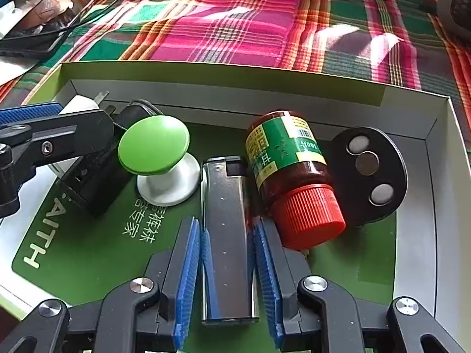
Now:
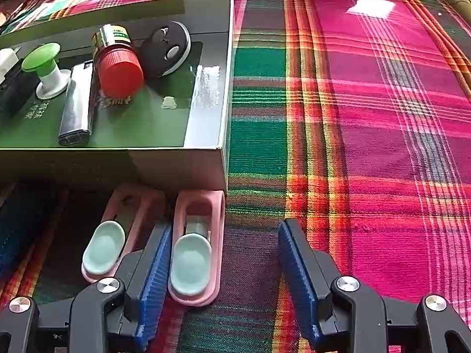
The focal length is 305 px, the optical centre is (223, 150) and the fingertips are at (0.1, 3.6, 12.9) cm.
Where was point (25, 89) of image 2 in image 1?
[117, 175]
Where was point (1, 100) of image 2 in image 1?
[80, 195]
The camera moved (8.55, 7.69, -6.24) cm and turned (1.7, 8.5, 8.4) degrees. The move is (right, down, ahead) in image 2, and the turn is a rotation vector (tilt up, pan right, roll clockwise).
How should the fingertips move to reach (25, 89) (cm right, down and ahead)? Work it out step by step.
Match in image 1: (117, 175)
Lens distortion: too large to triangulate
Depth by eye ≈ 20.1 cm
Right of the camera ≈ -15.7 cm
Down from the camera ≈ -4.8 cm
From the fingertips = (right, down, depth) - fingertips = (-15.7, -4.8, 20.1) - (0.1, 3.6, 12.9) = (-15.8, -8.4, 7.2) cm
Would the fingertips close on that exact spot? no
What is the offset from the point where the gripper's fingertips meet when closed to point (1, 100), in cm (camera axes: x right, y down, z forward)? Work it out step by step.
Match in image 1: (80, 195)
Lens distortion: too large to triangulate
Depth by eye ≈ 18.4 cm
Right of the camera ≈ -16.8 cm
Down from the camera ≈ -3.8 cm
From the fingertips = (right, down, depth) - fingertips = (-16.8, -3.8, 18.4) - (0.1, 3.6, 12.9) = (-16.9, -7.4, 5.5) cm
Would the fingertips close on that exact spot? no
